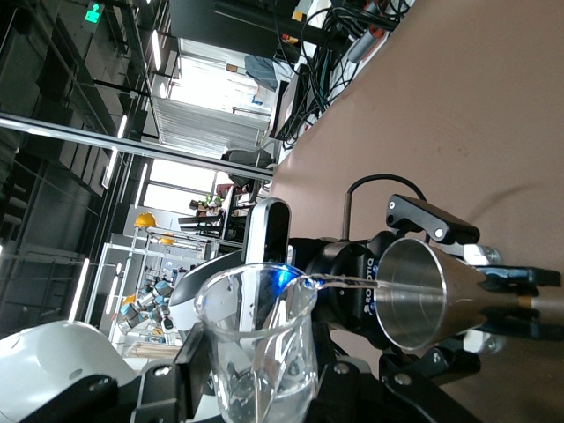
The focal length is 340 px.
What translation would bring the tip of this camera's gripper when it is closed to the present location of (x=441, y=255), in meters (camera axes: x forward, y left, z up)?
(0.006, -0.090, 0.039)

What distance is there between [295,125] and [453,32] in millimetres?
731

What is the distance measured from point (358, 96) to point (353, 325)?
528 millimetres

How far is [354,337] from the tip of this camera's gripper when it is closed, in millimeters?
373

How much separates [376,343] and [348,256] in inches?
2.73

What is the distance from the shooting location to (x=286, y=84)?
1.353 meters

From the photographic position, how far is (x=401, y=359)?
23.9cm

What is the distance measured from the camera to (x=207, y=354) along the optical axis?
148 mm

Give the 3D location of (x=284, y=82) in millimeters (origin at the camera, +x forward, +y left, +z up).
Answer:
(1372, 0, 526)

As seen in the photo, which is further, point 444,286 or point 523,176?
point 523,176

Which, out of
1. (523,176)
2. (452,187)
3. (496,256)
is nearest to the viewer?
(496,256)

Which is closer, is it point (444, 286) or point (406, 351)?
point (444, 286)

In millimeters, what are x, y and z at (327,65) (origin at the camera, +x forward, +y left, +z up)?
(905, -115, 392)

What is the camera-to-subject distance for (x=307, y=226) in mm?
830

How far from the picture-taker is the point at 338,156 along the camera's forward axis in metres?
0.716

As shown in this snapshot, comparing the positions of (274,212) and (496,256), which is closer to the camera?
(496,256)

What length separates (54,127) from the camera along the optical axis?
4.104 ft

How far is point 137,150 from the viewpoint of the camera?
1308mm

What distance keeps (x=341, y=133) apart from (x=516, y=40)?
42.5 cm

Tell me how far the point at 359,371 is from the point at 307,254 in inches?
8.03

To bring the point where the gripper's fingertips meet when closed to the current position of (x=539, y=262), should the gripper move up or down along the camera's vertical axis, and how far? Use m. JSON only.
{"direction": "up", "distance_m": 0.022}

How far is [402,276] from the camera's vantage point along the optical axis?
0.197 metres

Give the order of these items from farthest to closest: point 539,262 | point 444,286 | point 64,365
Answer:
point 64,365 → point 539,262 → point 444,286

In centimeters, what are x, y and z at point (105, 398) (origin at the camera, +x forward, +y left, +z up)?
(10.2, 5.4, -5.6)

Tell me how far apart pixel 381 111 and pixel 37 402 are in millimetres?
623

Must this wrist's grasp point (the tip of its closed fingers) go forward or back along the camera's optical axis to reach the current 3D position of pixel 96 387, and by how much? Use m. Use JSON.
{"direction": "back", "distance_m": 0.060}

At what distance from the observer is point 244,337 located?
0.132m
